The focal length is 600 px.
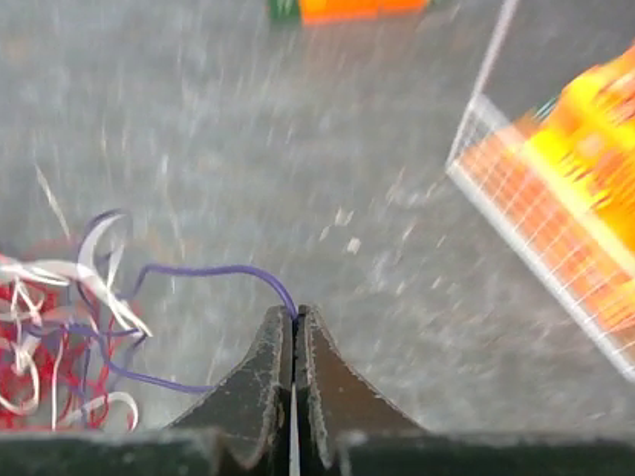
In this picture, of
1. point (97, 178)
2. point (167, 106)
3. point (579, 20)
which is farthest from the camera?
point (579, 20)

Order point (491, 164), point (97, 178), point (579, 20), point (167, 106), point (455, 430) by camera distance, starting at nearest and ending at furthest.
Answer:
point (455, 430) < point (491, 164) < point (97, 178) < point (167, 106) < point (579, 20)

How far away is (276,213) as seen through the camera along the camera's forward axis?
444 millimetres

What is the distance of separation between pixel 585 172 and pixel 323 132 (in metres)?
0.193

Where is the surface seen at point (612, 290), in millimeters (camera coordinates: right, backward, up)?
(179, -364, -32)

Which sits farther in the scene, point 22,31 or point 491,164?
point 22,31

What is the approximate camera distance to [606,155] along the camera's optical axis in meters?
0.365

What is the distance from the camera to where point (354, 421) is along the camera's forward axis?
8.0 cm

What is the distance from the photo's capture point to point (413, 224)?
43.8cm

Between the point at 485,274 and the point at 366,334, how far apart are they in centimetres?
9.5

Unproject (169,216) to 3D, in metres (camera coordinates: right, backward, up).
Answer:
(-0.111, -0.444, 0.016)

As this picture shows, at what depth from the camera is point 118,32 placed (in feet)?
1.726

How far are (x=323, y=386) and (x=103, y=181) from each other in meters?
0.406

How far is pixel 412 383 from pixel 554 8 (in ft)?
1.174

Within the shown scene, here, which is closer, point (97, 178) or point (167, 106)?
point (97, 178)

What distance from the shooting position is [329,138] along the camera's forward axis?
473 mm

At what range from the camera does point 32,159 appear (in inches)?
18.49

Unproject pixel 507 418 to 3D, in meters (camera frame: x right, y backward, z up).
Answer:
(0.120, -0.377, -0.114)

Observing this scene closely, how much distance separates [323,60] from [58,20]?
0.803 ft

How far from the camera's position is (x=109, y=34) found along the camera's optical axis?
52.6 cm

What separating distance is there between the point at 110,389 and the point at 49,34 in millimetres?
330

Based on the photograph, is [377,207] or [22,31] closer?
[377,207]

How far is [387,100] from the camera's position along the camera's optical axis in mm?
488
